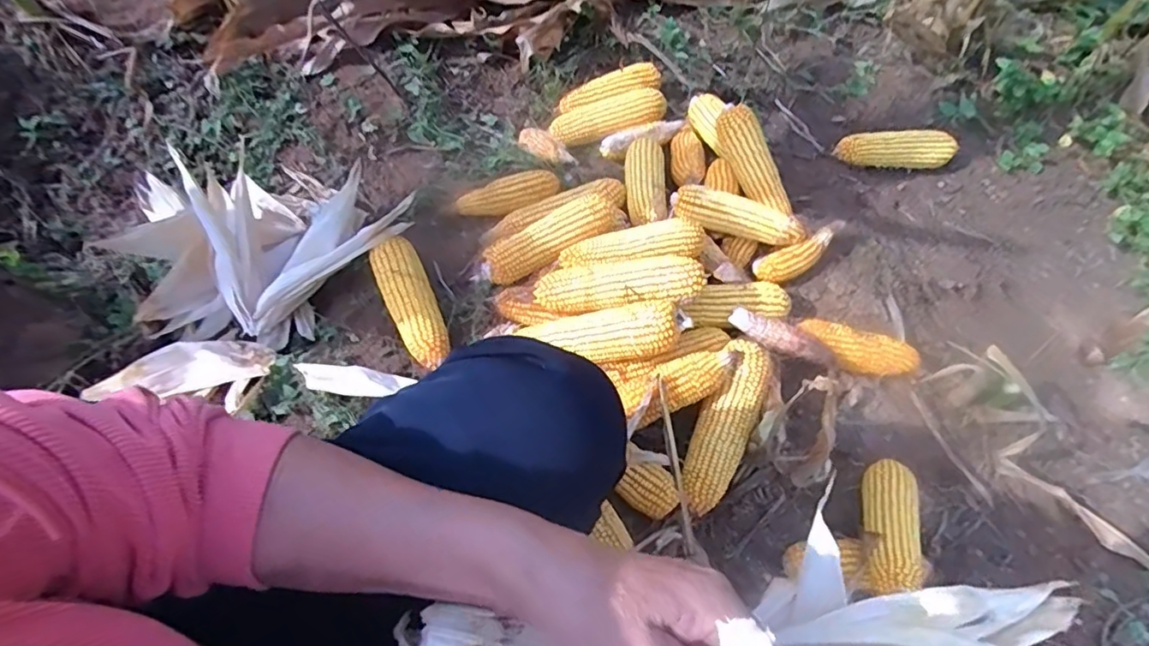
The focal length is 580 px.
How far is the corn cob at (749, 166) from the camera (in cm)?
89.2
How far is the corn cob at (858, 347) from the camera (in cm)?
78.8
